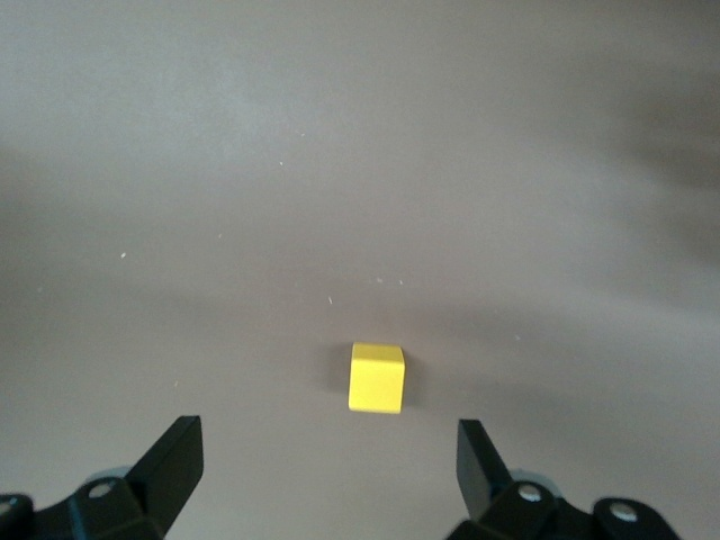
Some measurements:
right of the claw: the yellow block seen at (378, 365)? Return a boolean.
True
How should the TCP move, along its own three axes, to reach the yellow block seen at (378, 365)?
Right 0.028 m, down 0.054 m, forward 0.235 m
